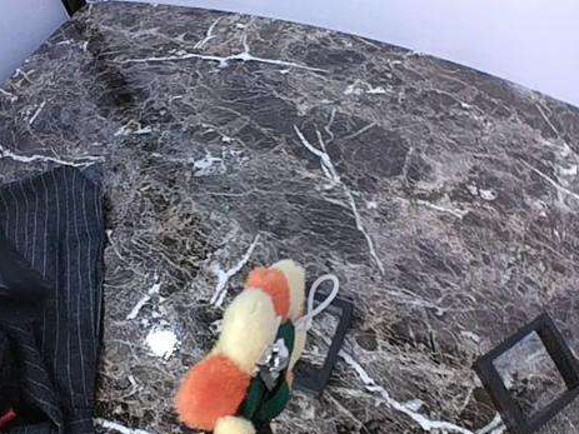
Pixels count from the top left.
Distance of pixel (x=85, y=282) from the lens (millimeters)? 336 millimetres
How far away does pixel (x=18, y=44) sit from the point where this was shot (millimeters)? 552 millimetres
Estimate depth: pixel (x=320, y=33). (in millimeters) 492 millimetres
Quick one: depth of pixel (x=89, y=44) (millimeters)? 538 millimetres
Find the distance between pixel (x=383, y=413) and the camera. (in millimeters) 277 millimetres
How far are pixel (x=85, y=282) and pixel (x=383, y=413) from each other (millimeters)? 263 millimetres
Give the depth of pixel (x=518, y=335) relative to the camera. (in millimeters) 277 millimetres
